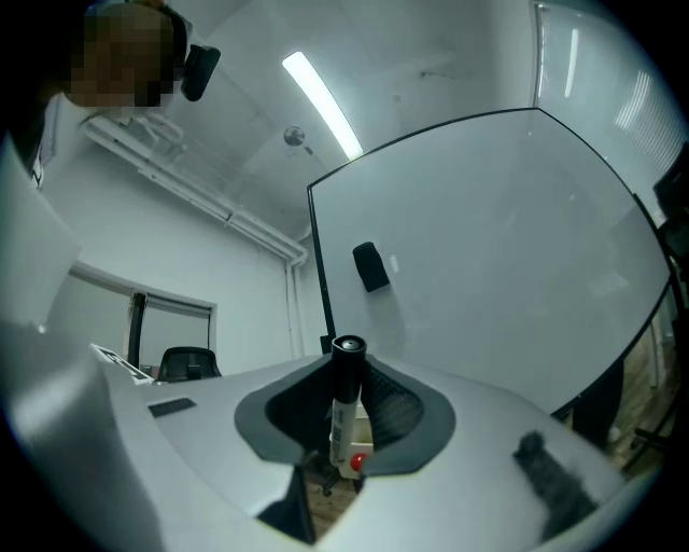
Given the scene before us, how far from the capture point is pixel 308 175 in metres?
2.20

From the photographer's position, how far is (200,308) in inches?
57.28

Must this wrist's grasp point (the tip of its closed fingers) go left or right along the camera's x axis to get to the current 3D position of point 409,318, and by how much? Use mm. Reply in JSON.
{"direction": "right", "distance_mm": 131}

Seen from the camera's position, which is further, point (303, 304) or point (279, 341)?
point (303, 304)

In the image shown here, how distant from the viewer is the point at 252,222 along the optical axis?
6.289 ft

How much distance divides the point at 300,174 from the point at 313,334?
2.46 meters

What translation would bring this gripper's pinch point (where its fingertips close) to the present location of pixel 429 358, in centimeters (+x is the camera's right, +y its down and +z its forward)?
(16.0, 10.3, 15.9)

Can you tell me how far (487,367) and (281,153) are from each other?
263.2cm

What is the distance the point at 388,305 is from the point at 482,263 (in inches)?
8.43

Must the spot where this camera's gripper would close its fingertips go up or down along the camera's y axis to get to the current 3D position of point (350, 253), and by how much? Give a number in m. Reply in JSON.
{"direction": "up", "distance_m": 0.107}

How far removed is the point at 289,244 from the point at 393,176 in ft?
7.48

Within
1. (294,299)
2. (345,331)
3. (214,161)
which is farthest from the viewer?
(294,299)

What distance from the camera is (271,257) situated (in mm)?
2603

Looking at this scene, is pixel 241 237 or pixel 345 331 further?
pixel 241 237

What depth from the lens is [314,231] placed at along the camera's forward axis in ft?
1.63

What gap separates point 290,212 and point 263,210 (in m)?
0.47

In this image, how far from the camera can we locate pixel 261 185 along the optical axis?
2.10 metres

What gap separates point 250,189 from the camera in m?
2.08

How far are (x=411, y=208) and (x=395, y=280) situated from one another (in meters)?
0.19

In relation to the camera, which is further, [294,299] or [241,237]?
[294,299]

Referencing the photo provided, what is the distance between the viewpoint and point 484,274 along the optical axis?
0.26 metres

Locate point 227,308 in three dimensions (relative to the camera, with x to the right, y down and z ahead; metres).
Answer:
(-1.369, 0.389, 1.605)

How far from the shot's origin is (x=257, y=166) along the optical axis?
1833mm

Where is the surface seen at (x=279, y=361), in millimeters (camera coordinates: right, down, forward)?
(-905, 1160, 1937)

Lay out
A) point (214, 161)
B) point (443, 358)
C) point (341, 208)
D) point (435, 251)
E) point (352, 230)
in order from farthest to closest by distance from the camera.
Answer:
point (214, 161) → point (341, 208) → point (352, 230) → point (435, 251) → point (443, 358)

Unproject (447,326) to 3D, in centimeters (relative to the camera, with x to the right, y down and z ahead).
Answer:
(18.7, 9.6, 27.0)

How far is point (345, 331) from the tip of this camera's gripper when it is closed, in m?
0.26
